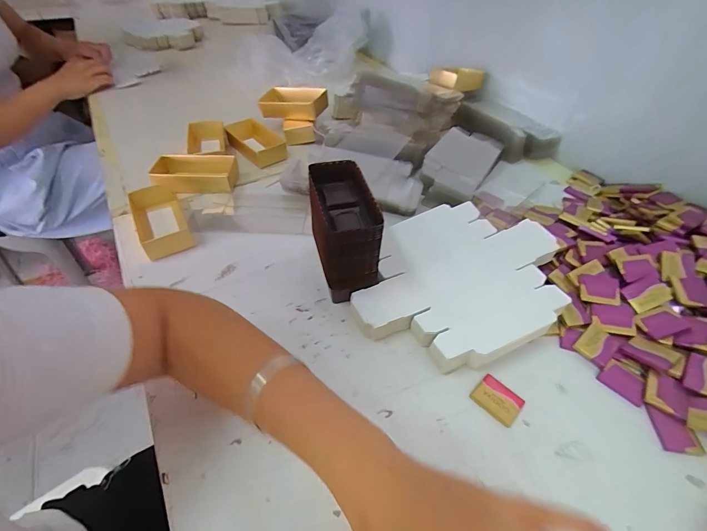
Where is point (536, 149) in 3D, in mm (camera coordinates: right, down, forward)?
(312, -197, 607)

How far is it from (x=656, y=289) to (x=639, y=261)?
0.126 ft

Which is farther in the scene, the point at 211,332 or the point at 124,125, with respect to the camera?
the point at 124,125

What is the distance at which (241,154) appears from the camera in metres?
0.617

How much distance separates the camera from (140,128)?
2.497 ft

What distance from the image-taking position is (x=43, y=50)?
36.96 inches

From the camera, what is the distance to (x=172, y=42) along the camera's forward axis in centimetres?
102.7

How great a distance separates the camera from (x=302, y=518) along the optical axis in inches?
10.43

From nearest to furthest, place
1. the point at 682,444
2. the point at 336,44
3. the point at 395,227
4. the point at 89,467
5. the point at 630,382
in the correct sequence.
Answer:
the point at 682,444
the point at 630,382
the point at 395,227
the point at 89,467
the point at 336,44

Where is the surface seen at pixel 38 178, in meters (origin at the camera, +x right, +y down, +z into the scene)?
(-0.748, -0.207, 0.844)

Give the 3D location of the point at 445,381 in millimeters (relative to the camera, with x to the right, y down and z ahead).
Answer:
(89, 112, 343)

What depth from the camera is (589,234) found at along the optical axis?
451mm

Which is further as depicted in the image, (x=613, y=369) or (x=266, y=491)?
(x=613, y=369)

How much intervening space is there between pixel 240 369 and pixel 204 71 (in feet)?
3.446

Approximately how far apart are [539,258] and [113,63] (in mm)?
988

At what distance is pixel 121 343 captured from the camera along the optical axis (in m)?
0.224

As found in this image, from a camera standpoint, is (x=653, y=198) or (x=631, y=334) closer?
(x=631, y=334)

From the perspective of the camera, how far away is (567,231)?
0.462 m

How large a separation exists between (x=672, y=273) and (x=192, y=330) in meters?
0.494

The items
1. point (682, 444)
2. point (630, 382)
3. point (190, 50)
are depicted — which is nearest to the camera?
point (682, 444)

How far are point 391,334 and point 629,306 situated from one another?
10.38 inches

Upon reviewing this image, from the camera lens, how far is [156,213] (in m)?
0.509

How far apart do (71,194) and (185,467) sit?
85.7 cm
